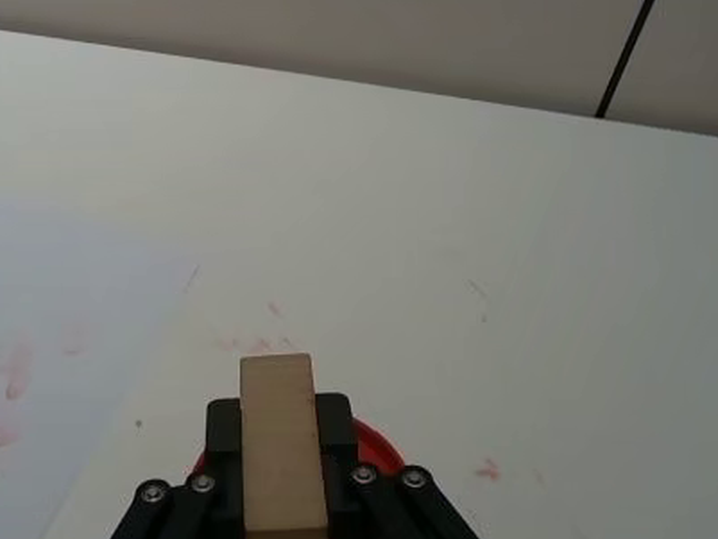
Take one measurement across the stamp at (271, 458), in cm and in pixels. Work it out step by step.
Actual size ≈ 1.6 cm
Edges: (243, 460), (320, 456)
Apparent size = √((320 - 243)² + (460 - 456)²) = 77 px
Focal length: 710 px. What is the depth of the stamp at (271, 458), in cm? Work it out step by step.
Depth = focal length × actual size / apparent size = 710 × 1.6 / 77 = 14.8 cm
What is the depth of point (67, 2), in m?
0.408
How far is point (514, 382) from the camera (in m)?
0.259
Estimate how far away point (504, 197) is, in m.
0.326
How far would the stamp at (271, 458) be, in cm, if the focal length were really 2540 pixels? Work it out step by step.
Depth = focal length × actual size / apparent size = 2540 × 1.6 / 77 = 52.8 cm
